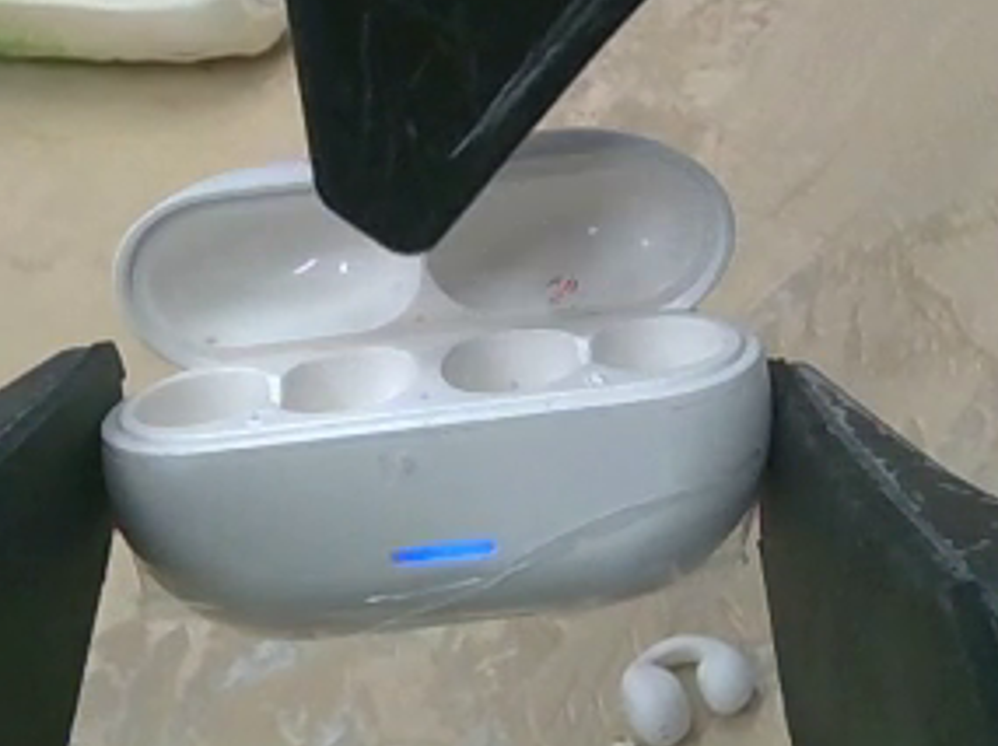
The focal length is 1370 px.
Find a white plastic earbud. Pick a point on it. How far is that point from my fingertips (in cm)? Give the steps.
Where the fingertips would meet: at (437, 405), depth ~ 14.8 cm
White plastic earbud: at (656, 709), depth ~ 28.4 cm
Ahead = object depth - fingertip depth = 28.4 - 14.8 = 13.6 cm
Right of the fingertips ~ 3.8 cm
Down from the fingertips ~ 8.6 cm
Total distance = sqrt(ahead**2 + right**2 + down**2) = sqrt(13.6**2 + 3.8**2 + 8.6**2) = 16.5 cm
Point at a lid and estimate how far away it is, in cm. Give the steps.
Pixel: (604, 222)
Edge pixels: (116, 278), (731, 207)
Apparent size = sqrt((731 - 116)**2 + (278 - 207)**2) = 619 px
Real size ~ 6.7 cm
Distance from the camera = focal length * real size / apparent size = 1370 * 6.7 / 619 = 14.8 cm
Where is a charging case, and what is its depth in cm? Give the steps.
Pixel: (502, 422)
Edge pixels: (107, 425), (757, 346)
Apparent size = sqrt((757 - 107)**2 + (425 - 346)**2) = 655 px
Real size ~ 6.4 cm
Distance from the camera = focal length * real size / apparent size = 1370 * 6.4 / 655 = 13.4 cm
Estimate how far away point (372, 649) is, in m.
0.330
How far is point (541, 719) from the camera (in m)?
0.302
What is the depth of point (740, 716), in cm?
28.8
